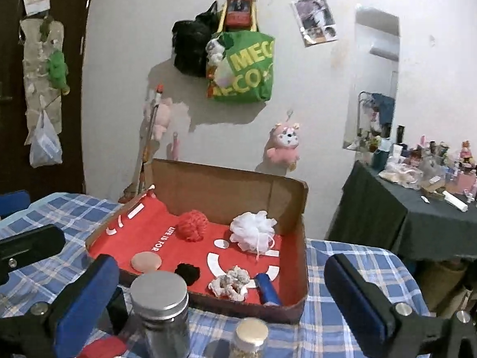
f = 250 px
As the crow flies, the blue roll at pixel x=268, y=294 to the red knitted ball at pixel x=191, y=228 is 20.2 centimeters.
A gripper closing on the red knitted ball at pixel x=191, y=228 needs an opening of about 6.1 centimeters.
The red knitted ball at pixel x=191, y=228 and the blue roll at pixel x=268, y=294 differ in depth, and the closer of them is the blue roll.
